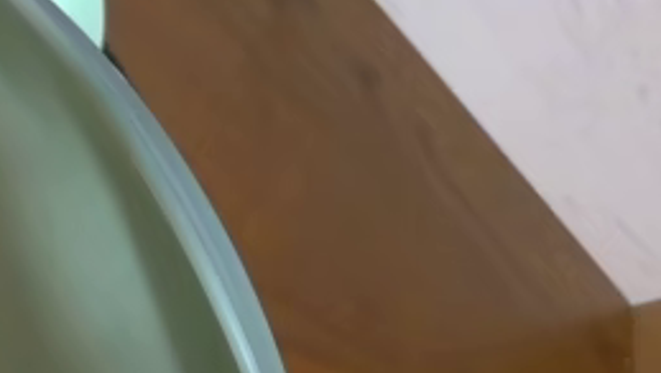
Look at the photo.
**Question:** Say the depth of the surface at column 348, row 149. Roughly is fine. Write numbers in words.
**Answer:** twenty-three inches

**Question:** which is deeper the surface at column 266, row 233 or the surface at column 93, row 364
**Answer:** the surface at column 266, row 233

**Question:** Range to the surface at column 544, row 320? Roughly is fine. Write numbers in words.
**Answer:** twenty-nine inches

